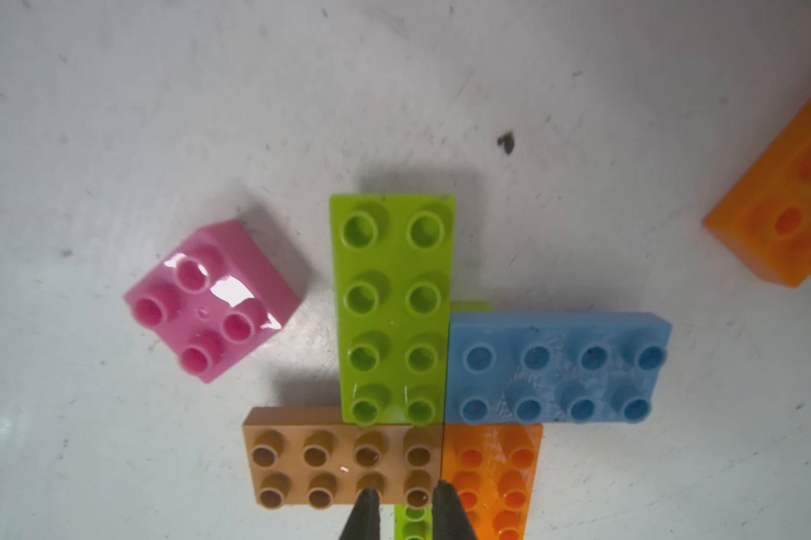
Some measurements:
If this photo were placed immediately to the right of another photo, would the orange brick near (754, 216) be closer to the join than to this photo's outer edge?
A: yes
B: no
B
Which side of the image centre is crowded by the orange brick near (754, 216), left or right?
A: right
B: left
A
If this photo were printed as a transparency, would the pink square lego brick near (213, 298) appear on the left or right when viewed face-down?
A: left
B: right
B
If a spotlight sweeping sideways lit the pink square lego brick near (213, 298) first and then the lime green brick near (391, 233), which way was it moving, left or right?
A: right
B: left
A
